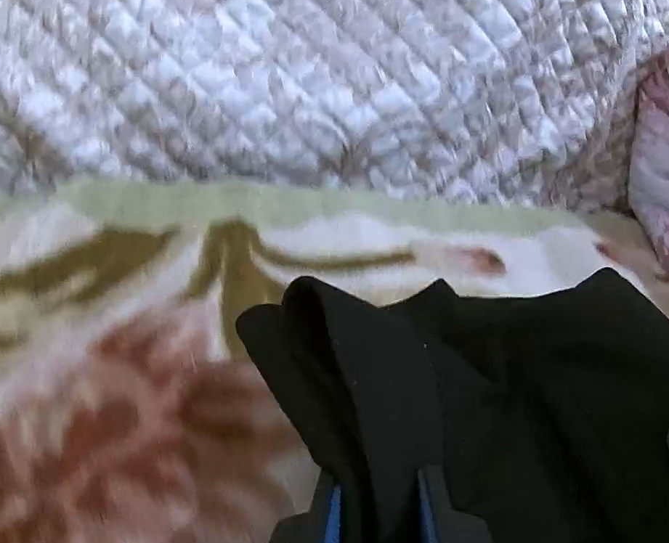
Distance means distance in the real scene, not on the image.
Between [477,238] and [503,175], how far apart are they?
0.438 ft

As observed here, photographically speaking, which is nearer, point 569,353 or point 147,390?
point 569,353

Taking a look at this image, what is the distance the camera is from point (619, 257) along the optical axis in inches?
15.86

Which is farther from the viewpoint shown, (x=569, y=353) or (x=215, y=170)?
(x=215, y=170)

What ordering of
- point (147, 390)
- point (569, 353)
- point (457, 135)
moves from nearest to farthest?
point (569, 353) → point (147, 390) → point (457, 135)

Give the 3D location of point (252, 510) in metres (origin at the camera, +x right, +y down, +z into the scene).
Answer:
(-0.037, 0.100, 0.168)

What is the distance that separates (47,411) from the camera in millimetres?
196

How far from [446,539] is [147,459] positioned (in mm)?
151

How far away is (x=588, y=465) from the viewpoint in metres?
0.122

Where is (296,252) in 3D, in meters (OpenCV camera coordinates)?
(-0.029, -0.014, 0.334)

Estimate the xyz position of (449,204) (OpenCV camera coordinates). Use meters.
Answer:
(0.117, -0.072, 0.449)

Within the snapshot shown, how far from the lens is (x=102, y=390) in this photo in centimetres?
20.3

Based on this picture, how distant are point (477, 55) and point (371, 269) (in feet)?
0.847

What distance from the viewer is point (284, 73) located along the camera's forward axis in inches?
15.49

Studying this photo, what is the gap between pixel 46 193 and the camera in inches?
13.10

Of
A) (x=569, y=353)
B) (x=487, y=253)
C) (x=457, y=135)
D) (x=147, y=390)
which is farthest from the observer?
(x=457, y=135)

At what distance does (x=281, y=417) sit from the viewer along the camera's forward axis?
0.702ft

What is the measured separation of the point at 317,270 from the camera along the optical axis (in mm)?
320

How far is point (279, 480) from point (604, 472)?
137mm

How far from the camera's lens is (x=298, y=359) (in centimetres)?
12.9

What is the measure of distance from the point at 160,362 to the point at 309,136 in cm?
26.8

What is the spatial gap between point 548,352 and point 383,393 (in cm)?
8.5
